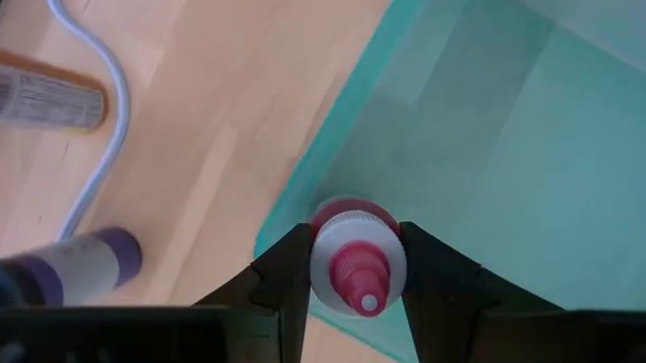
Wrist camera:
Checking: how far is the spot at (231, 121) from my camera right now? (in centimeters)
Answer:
19 centimeters
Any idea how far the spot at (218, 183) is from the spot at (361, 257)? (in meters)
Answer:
0.13 meters
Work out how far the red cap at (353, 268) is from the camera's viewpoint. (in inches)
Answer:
3 inches
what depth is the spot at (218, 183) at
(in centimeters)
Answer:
20 centimeters
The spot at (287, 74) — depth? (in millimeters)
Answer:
191 millimeters
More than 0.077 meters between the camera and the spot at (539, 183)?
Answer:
Yes
